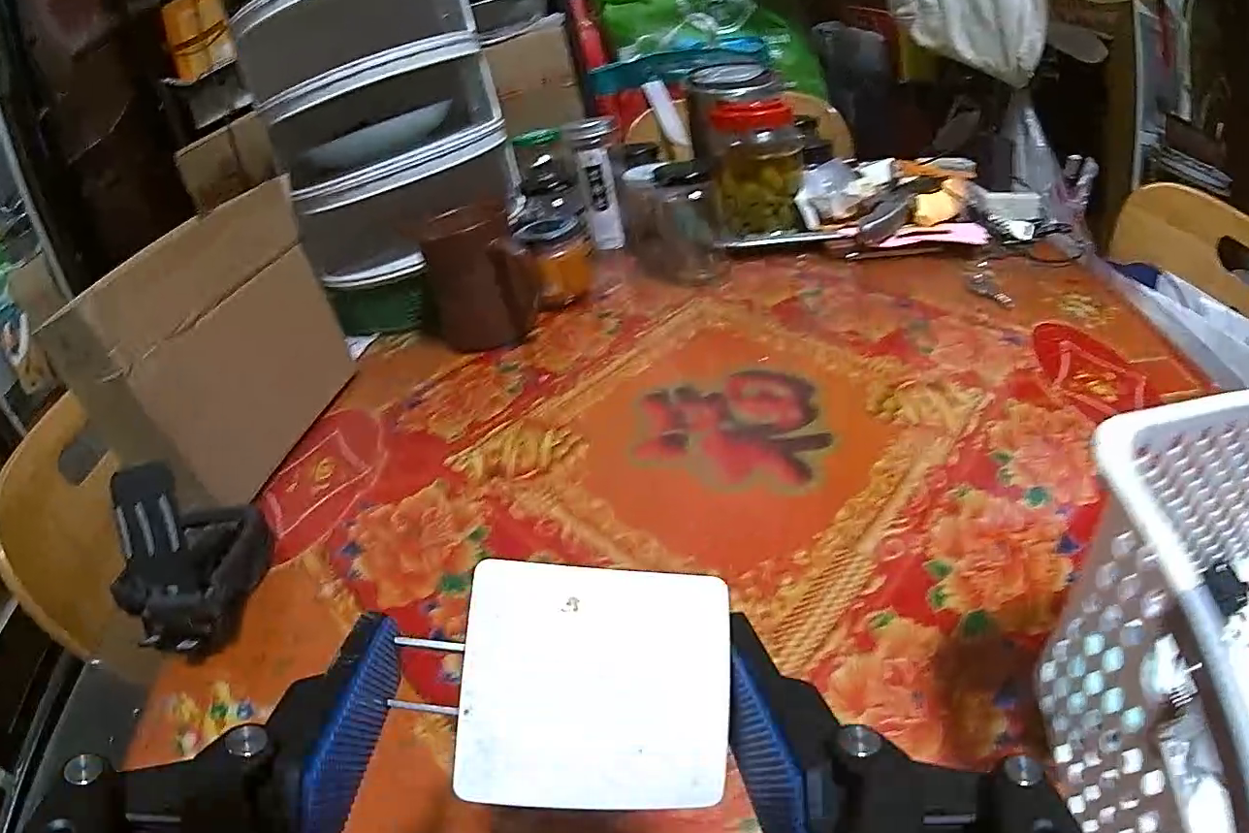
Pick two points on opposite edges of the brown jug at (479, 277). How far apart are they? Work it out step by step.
Actual size ≈ 9.0 cm
Edge pixels: (429, 291), (532, 264)
Size in pixels = √((532 − 429)² + (291 − 264)²) = 106 px
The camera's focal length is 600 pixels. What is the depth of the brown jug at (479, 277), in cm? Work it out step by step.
Distance = focal length × actual size / size in pixels = 600 × 9.0 / 106 = 50.9 cm
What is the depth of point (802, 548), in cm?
27.9
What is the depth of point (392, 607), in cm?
31.4
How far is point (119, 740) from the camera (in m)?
0.268
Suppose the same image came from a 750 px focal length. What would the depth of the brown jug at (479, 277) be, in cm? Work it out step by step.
Distance = focal length × actual size / size in pixels = 750 × 9.0 / 106 = 63.7 cm
